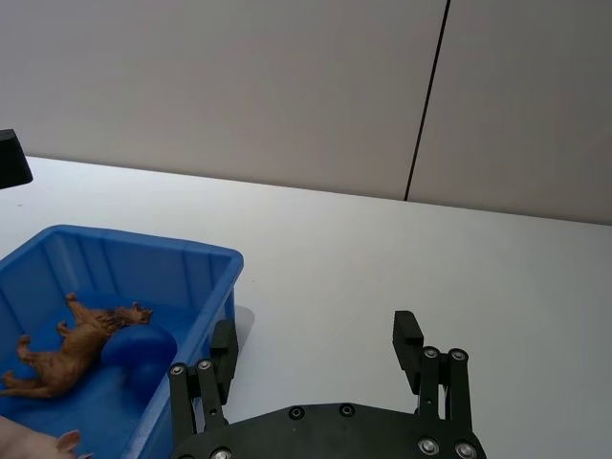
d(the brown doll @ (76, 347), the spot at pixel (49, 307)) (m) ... 0.079
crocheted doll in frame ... No
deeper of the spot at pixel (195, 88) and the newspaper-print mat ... No newspaper-print mat visible
